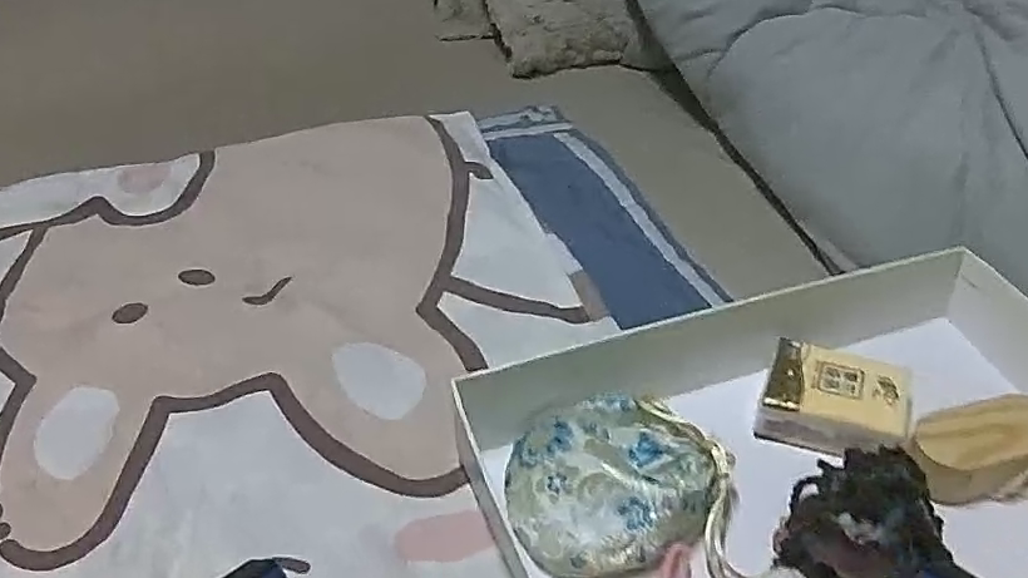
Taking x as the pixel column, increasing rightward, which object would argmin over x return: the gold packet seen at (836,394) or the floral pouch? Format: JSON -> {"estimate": "the floral pouch"}
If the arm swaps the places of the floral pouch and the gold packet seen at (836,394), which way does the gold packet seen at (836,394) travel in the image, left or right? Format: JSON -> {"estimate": "left"}
